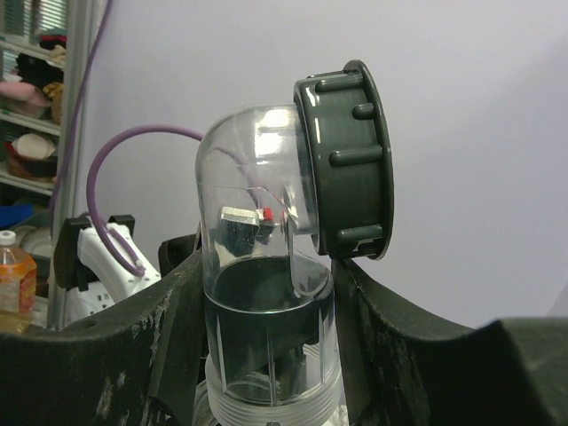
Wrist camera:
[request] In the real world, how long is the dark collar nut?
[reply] ~5.6 centimeters
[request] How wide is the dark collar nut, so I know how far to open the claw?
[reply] ~2.3 centimeters
